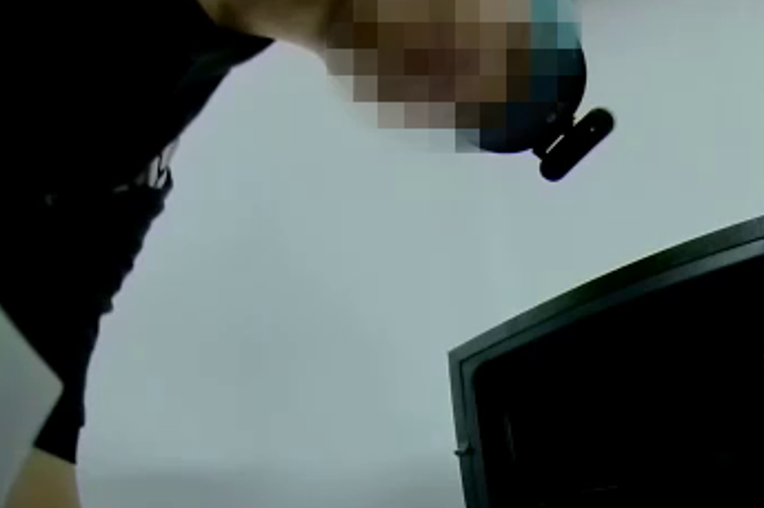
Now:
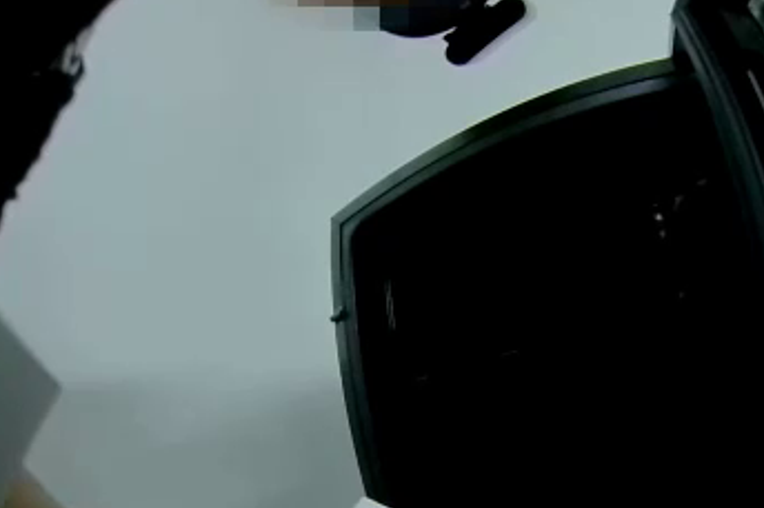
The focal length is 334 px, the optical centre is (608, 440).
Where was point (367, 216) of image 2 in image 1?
[487, 359]
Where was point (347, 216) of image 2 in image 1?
[466, 355]
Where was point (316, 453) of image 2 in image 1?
out of view
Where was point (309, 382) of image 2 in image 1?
[413, 480]
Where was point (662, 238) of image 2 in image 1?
out of view
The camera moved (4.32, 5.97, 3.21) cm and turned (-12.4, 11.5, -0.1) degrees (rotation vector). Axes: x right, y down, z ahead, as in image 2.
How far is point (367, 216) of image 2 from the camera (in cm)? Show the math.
Same point in image 1: (487, 359)
Lens distortion: too large to triangulate
Depth ≈ 24.4 cm
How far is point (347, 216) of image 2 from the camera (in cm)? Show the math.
Same point in image 1: (466, 355)
Lens distortion: too large to triangulate
Depth ≈ 24.8 cm
